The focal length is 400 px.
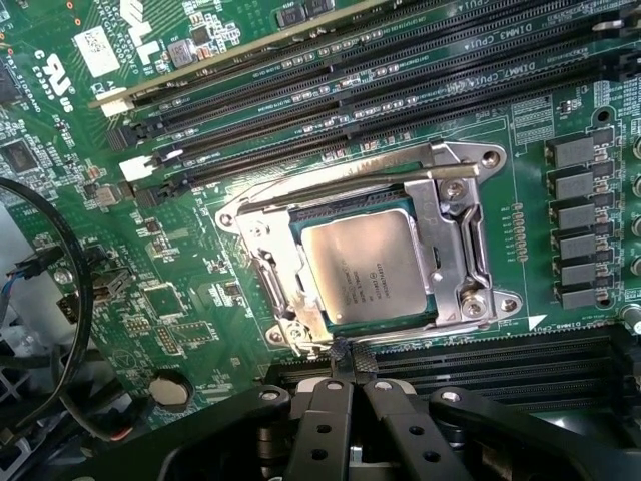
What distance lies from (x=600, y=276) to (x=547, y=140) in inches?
2.10

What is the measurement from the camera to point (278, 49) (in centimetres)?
11.9

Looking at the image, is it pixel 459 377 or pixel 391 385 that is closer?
pixel 391 385

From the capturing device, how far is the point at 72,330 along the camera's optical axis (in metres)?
0.216

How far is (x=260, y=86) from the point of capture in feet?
0.407

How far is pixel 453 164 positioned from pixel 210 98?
8.1 centimetres

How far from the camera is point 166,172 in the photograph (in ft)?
0.468

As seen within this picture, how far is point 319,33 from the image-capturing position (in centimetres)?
11.4

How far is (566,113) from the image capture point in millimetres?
115

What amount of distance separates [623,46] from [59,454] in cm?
32.7

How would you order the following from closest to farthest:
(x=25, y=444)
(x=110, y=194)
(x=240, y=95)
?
1. (x=240, y=95)
2. (x=110, y=194)
3. (x=25, y=444)

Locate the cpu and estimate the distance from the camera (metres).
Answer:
(373, 272), 0.140 metres

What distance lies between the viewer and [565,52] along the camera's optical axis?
107 mm

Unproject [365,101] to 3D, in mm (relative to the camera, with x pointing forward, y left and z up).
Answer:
(121, -14, 44)

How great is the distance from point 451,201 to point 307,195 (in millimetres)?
47

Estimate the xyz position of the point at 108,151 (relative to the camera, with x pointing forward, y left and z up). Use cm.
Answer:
(14.6, 7.9, 3.5)

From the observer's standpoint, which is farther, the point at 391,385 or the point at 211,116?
the point at 211,116

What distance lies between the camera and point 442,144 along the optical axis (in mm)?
123
